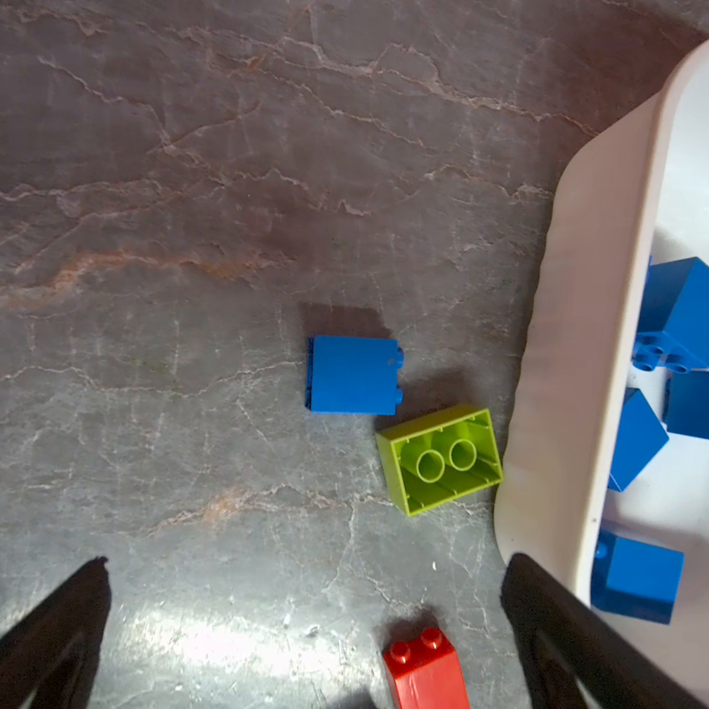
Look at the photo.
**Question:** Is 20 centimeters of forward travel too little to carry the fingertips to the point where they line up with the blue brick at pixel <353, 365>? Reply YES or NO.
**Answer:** NO

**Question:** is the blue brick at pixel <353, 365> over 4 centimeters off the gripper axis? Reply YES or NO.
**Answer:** NO

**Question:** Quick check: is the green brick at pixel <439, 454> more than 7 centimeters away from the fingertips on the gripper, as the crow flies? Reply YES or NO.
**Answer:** YES

